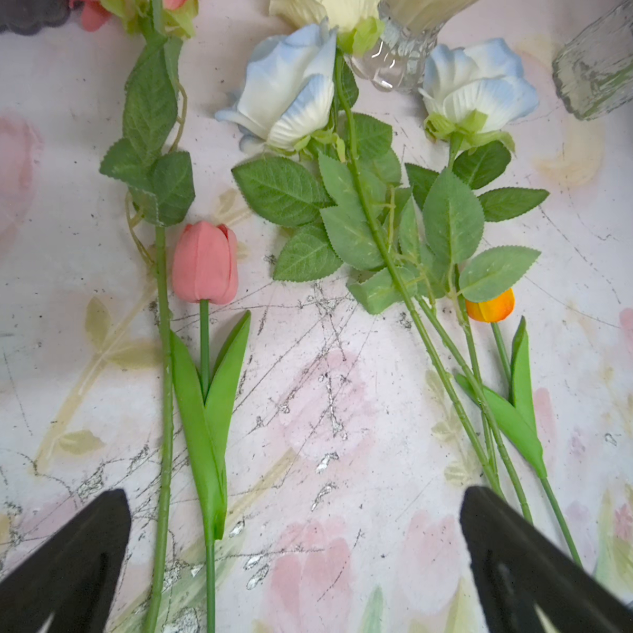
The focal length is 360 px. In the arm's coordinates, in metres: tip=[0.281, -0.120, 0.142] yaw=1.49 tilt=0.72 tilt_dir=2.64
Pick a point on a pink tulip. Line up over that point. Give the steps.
Pink tulip: at (204, 269)
Going straight down, the gripper lands at: (226, 439)
Gap right in the picture ≈ -0.018 m
Gap up in the picture ≈ 0.085 m
Picture right, in the arm's axes = (cos(yaw), sin(yaw)) = (cos(1.49), sin(1.49)) = (0.081, 0.997)
Picture up, in the arm's axes = (-sin(yaw), cos(yaw)) = (-0.997, 0.081)
Move = gap right · picture right + gap up · picture up = -0.018 · (0.081, 0.997) + 0.085 · (-0.997, 0.081) = (-0.086, -0.011) m
Target = tip + move = (0.281, -0.120) + (-0.086, -0.011) = (0.195, -0.131) m
Distance to move = √((-0.086)² + (-0.011)²) = 0.087 m
Lined up before the move (within 0.02 m)? 0.087 ≥ 0.02, so no
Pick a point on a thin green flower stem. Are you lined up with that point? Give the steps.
Thin green flower stem: at (352, 126)
Going straight down, the gripper lands at: (226, 439)
Gap right in the picture ≈ 0.074 m
Gap up in the picture ≈ 0.188 m
Picture right, in the arm's axes = (cos(yaw), sin(yaw)) = (cos(1.49), sin(1.49)) = (0.081, 0.997)
Picture up, in the arm's axes = (-sin(yaw), cos(yaw)) = (-0.997, 0.081)
Move = gap right · picture right + gap up · picture up = 0.074 · (0.081, 0.997) + 0.188 · (-0.997, 0.081) = (-0.181, 0.089) m
Target = tip + move = (0.281, -0.120) + (-0.181, 0.089) = (0.100, -0.031) m
Distance to move = √((-0.181)² + 0.089²) = 0.202 m
Lined up (within 0.02 m)? 0.202 ≥ 0.02, so no
